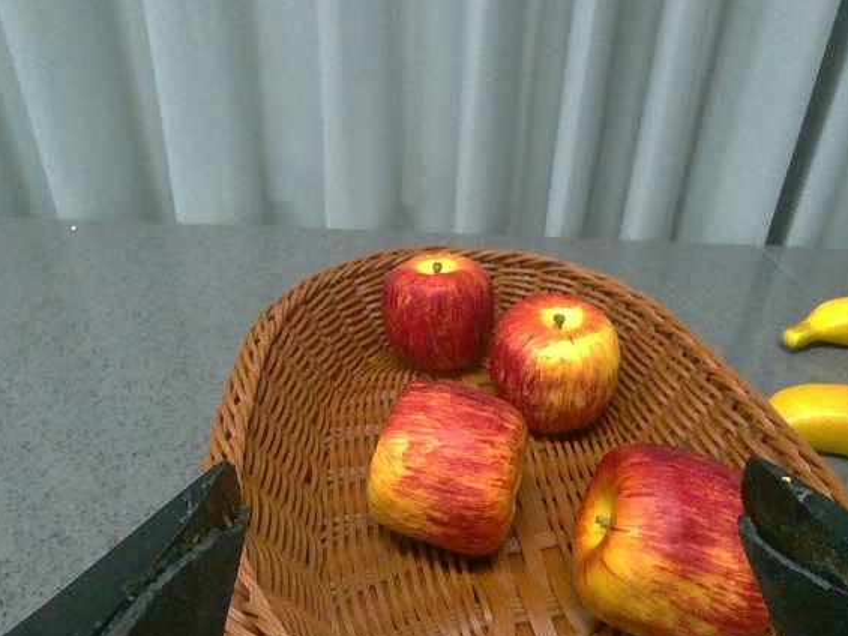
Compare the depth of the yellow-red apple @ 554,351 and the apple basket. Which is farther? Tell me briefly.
The yellow-red apple, I'd say.
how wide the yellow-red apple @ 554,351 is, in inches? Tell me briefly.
I'd estimate 2.6 in.
